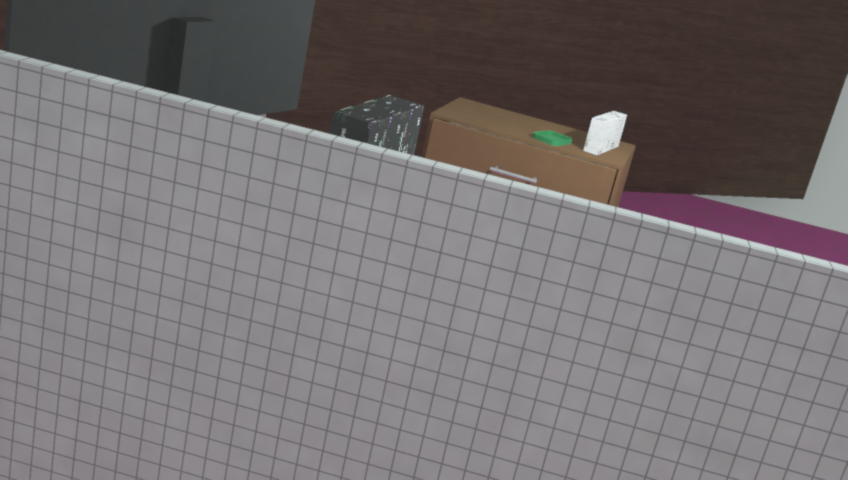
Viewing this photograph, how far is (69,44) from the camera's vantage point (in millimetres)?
1237

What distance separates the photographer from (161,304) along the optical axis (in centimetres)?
103.1

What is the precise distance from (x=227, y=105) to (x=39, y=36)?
0.364 m

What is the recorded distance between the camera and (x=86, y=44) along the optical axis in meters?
1.258

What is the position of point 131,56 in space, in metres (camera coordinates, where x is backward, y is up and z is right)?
(-1.328, 0.235, -0.374)

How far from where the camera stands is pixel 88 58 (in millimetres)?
1269

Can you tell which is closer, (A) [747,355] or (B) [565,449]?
(A) [747,355]

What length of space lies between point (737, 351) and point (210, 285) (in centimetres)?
50.0

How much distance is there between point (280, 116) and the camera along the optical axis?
181.39 inches

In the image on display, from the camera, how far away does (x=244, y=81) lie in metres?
1.537

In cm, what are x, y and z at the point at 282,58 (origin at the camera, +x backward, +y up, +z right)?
(-159.4, 27.9, -21.7)

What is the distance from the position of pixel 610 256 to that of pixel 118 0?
0.715 meters

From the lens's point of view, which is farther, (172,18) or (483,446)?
(172,18)

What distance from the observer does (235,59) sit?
150.2 centimetres

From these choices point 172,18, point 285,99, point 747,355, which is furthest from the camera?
point 285,99

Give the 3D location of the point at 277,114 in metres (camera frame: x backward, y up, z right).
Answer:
(-4.597, 0.556, -0.649)

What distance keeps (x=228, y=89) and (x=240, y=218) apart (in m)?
0.573

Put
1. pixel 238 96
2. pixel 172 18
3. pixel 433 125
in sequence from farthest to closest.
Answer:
pixel 433 125, pixel 238 96, pixel 172 18

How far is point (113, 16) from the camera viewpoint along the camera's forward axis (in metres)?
1.279

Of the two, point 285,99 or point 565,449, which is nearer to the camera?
point 565,449

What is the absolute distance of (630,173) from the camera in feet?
18.634

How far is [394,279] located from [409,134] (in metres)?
0.540

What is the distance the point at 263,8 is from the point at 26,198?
0.596 metres
